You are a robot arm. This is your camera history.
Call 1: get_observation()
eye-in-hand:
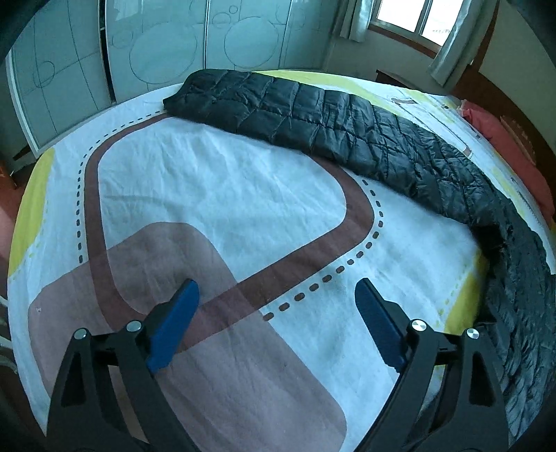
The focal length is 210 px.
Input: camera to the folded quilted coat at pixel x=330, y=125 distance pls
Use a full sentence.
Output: Looking through the camera, the folded quilted coat at pixel x=330, y=125 is about 7.8 inches away.
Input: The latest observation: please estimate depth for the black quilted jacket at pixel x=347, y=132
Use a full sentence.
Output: The black quilted jacket at pixel x=347, y=132 has a depth from the camera of 7.8 inches.
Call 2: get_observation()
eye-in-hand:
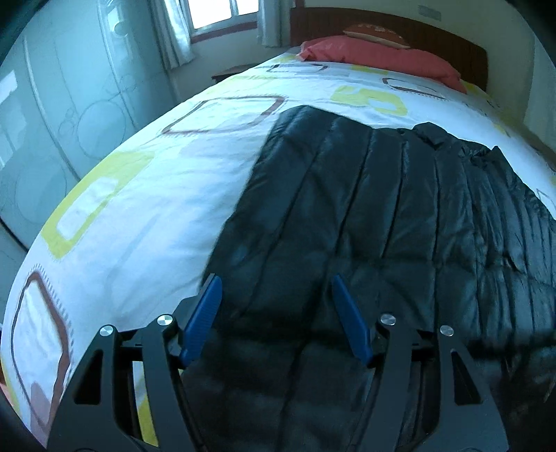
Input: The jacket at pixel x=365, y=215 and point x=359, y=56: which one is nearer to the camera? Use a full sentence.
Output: Of point x=359, y=56 and the jacket at pixel x=365, y=215, the one nearer the lens is the jacket at pixel x=365, y=215.
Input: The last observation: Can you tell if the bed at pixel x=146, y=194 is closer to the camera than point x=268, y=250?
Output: no
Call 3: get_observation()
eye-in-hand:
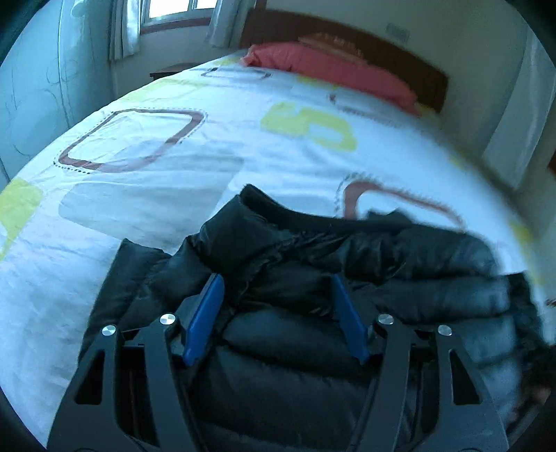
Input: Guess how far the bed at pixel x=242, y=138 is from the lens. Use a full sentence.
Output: The bed at pixel x=242, y=138 has a depth from the camera of 11.2 inches.
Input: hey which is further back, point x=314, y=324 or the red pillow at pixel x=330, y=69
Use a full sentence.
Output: Of the pair point x=314, y=324 and the red pillow at pixel x=330, y=69, the one farther out is the red pillow at pixel x=330, y=69.
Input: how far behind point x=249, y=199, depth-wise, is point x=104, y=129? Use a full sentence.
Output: How much farther point x=104, y=129 is than point x=249, y=199 from the camera: 4.9 inches.
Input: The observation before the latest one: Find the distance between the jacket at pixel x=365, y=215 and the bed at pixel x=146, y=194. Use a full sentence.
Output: The 3D distance between the jacket at pixel x=365, y=215 and the bed at pixel x=146, y=194 comes to 9.7 inches.
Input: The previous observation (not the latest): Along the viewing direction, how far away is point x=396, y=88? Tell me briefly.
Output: The distance between the lens and point x=396, y=88 is 18.5 inches.
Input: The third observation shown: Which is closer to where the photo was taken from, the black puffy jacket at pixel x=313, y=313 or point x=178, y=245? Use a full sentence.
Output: Between the black puffy jacket at pixel x=313, y=313 and point x=178, y=245, the one closer to the camera is the black puffy jacket at pixel x=313, y=313.
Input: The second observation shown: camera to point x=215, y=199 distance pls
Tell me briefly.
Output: The z-distance from the camera to point x=215, y=199 is 8.3 inches.
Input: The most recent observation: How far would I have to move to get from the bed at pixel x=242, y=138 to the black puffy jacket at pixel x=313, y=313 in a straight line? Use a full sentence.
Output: As the crow flies, the bed at pixel x=242, y=138 to the black puffy jacket at pixel x=313, y=313 is 9.9 inches.
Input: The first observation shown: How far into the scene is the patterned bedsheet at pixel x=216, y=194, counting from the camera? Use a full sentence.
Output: The z-distance from the camera to the patterned bedsheet at pixel x=216, y=194 is 5.7 inches.
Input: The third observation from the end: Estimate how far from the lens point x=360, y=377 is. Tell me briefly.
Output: Point x=360, y=377 is at a depth of 3.6 inches.
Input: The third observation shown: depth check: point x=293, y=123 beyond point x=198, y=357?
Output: yes
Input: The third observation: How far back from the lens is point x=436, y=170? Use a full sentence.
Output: The estimated depth of point x=436, y=170 from the camera is 14.6 inches.
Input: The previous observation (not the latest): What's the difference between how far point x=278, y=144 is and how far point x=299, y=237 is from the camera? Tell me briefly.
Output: The range offset of point x=278, y=144 beyond point x=299, y=237 is 1.8 inches.
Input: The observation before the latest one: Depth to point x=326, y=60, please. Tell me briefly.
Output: The range from the camera to point x=326, y=60 is 30.8 inches.
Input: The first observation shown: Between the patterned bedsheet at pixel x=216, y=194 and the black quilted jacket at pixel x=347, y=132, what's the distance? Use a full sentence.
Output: The 3D distance between the patterned bedsheet at pixel x=216, y=194 and the black quilted jacket at pixel x=347, y=132 comes to 5.8 inches.
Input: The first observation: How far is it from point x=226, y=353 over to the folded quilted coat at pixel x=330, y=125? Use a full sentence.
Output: The Euclidean distance from point x=226, y=353 to the folded quilted coat at pixel x=330, y=125 measures 8.4 inches.
